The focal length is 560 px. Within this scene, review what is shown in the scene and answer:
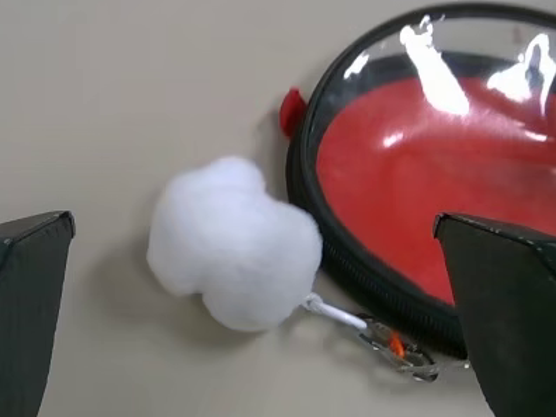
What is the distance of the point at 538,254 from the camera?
0.079 meters

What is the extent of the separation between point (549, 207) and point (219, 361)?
0.146 m

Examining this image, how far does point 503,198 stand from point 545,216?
0.017 m

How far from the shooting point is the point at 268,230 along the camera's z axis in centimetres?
17.7

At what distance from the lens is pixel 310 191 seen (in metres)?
0.215

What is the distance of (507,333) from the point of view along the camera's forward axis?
0.085 metres

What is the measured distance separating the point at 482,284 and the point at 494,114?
0.624 feet

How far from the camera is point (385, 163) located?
23.0cm

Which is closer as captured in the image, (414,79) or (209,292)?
(209,292)

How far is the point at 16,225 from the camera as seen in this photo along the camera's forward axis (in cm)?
8.7

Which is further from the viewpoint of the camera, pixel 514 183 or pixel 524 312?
pixel 514 183

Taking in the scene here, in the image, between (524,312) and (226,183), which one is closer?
(524,312)

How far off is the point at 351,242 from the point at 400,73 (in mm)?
102

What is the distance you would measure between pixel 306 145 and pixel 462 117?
7.8 centimetres

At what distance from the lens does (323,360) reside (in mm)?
191

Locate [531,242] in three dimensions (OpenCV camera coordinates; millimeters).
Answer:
(35, 5, 82)

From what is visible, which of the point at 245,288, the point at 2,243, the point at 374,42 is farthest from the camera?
the point at 374,42

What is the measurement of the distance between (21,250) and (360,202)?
166mm

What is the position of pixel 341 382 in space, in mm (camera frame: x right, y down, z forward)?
(21, 58, 188)

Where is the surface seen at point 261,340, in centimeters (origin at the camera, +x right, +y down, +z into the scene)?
(-0.6, 4.5, 19.2)

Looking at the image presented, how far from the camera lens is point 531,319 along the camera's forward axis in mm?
79

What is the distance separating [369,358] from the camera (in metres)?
0.194

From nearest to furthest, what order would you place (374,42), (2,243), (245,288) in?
(2,243) → (245,288) → (374,42)
